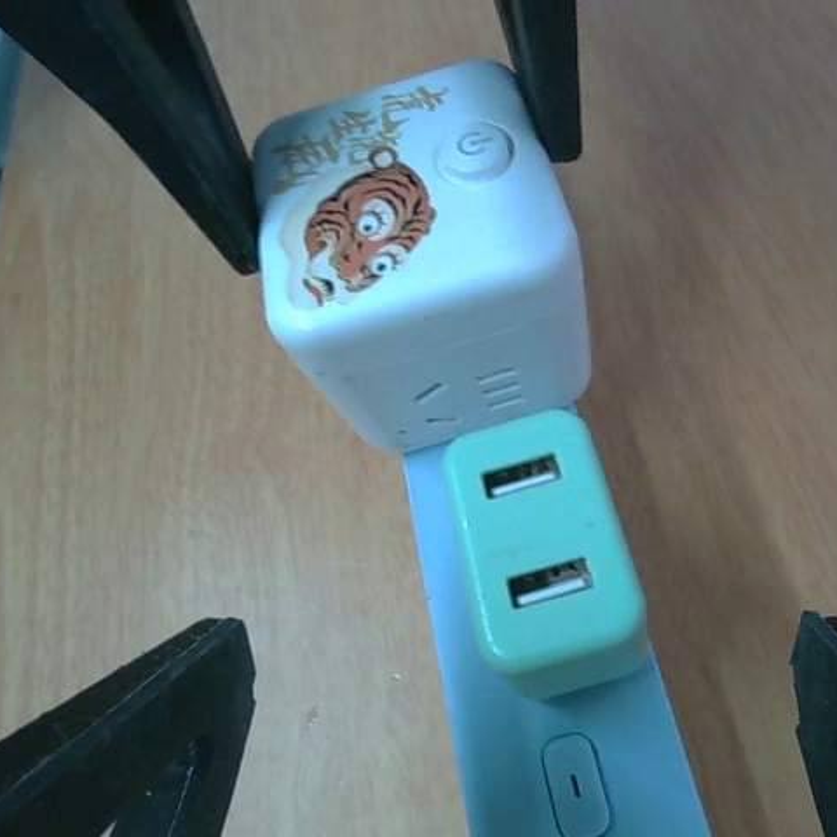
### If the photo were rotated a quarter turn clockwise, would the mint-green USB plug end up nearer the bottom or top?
Bottom.

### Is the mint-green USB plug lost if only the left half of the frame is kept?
Yes.

